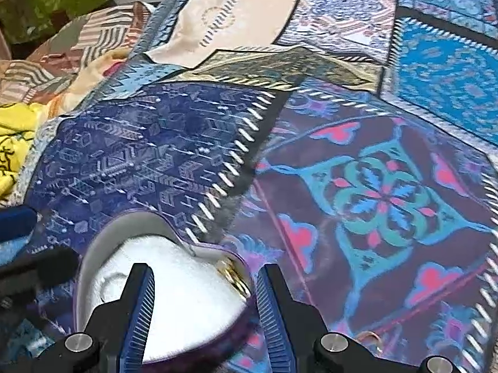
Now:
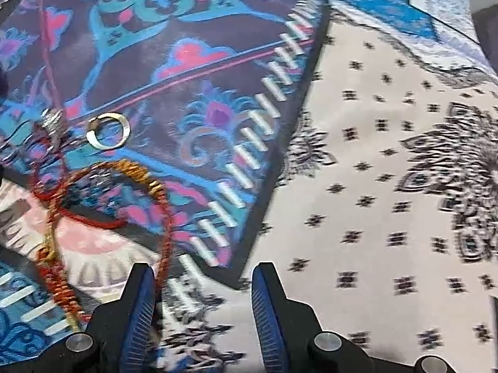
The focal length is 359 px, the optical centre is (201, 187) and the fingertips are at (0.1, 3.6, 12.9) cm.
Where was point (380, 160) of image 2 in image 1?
out of view
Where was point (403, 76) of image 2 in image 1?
out of view
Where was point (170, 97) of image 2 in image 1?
[419, 318]
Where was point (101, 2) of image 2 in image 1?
[345, 220]
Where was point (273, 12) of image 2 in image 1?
[481, 220]
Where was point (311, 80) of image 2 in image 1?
out of view
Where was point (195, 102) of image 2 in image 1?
[437, 321]
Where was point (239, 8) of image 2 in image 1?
[459, 222]
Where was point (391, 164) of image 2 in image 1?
out of view
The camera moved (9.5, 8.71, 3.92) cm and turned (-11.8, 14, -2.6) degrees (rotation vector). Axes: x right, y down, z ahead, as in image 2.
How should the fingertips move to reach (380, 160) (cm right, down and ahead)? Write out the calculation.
Match in image 1: out of view, so can't triangulate
Depth by eye ≈ 14.6 cm
Right of the camera ≈ 8.0 cm
Down from the camera ≈ -1.2 cm
From the fingertips = (right, down, depth) − fingertips = (8.0, -1.2, 14.6) − (0.1, 3.6, 12.9) = (7.9, -4.8, 1.7) cm
Between the fingers? no
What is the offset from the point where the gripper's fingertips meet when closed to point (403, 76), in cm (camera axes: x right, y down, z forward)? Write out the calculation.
Match in image 1: out of view, so can't triangulate
Depth by eye ≈ 18.0 cm
Right of the camera ≈ 12.0 cm
Down from the camera ≈ -6.6 cm
From the fingertips = (right, down, depth) − fingertips = (12.0, -6.6, 18.0) − (0.1, 3.6, 12.9) = (11.9, -10.2, 5.1) cm
Between the fingers? no
